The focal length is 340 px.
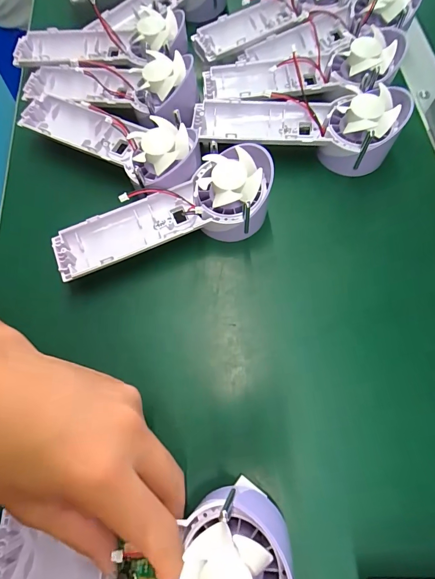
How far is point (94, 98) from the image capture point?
310mm

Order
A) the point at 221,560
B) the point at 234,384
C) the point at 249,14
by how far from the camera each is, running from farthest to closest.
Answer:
the point at 249,14
the point at 234,384
the point at 221,560

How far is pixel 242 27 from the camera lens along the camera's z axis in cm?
35.3

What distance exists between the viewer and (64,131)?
0.313 m

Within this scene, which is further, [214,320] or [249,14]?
[249,14]

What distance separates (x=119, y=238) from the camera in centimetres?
27.4

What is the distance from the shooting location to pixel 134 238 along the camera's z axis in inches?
10.82

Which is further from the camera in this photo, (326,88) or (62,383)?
(326,88)

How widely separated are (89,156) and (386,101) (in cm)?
24.6

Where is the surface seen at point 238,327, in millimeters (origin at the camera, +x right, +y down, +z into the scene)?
(16, 29, 257)

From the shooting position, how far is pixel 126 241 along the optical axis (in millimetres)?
275

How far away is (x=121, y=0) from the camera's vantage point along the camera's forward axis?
0.366 meters

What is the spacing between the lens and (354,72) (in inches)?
11.69

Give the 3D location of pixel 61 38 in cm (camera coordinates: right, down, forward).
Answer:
(-15.9, -25.6, 34.3)

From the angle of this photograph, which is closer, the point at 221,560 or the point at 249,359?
the point at 221,560

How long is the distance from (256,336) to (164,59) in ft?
0.827

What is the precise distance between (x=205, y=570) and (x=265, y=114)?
1.083 feet

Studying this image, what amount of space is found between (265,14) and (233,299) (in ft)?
1.019

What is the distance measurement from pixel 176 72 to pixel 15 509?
31.7cm

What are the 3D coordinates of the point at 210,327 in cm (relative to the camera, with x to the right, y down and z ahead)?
(-0.5, 2.9, 25.8)

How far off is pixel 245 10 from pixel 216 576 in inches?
18.18

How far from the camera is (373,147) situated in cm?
26.9

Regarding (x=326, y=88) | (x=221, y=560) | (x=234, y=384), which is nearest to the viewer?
(x=221, y=560)
